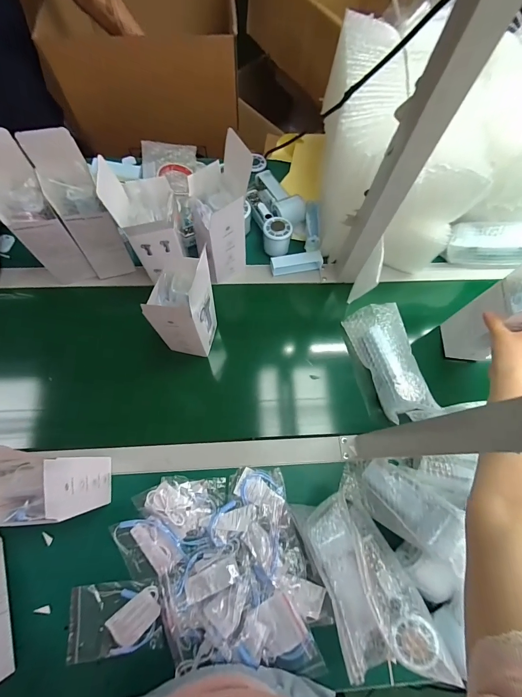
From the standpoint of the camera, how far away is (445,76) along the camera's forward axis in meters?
0.31

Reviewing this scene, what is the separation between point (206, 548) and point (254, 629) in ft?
0.39

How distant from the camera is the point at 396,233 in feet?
1.91

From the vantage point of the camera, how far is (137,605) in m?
0.45

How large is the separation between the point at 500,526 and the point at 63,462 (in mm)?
455

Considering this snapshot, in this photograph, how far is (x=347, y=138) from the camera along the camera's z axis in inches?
17.73

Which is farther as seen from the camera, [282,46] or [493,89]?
[282,46]

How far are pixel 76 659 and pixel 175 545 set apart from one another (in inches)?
7.06

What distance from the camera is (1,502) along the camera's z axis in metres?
0.36

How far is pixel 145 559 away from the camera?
18.74 inches

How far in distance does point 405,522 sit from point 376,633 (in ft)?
0.47

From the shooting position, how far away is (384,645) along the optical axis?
41.9 cm

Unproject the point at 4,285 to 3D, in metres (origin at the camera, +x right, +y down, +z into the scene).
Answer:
(-0.497, -0.122, 0.620)

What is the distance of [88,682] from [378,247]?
85.5 centimetres

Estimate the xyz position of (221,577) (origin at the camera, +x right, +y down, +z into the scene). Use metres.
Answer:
(-0.057, 0.332, 0.464)

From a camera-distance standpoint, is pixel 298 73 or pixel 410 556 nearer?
pixel 410 556

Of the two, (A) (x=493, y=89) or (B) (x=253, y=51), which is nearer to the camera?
(A) (x=493, y=89)

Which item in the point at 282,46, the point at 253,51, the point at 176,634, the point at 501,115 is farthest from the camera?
the point at 253,51

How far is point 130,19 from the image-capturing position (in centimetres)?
62.7

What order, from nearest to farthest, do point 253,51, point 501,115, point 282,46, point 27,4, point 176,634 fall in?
point 176,634 → point 501,115 → point 27,4 → point 282,46 → point 253,51

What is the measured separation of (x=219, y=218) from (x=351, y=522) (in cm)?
48.9

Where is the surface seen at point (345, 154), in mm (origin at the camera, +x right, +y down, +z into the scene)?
(124, -283, 466)

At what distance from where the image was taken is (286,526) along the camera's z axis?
0.49m
